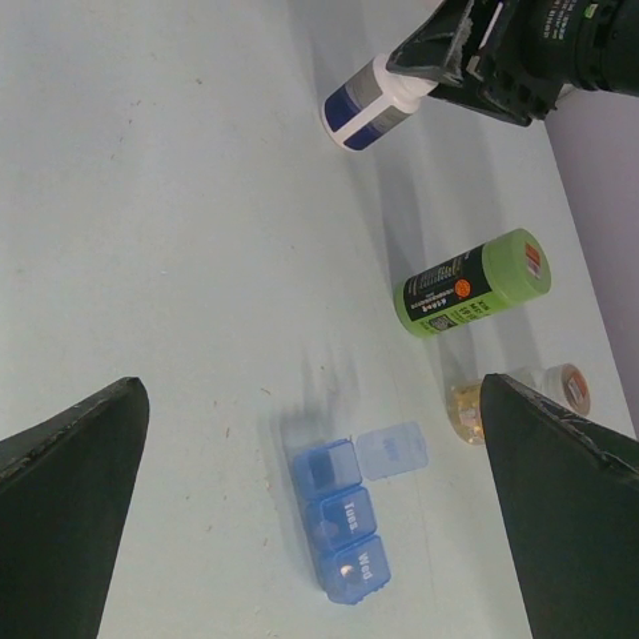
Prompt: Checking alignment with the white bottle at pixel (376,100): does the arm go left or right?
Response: Right

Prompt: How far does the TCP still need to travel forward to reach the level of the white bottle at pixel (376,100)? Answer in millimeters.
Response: 317 mm

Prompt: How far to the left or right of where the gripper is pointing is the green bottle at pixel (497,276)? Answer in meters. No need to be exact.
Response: Right 0.12 m

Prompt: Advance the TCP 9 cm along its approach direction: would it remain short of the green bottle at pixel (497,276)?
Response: Yes

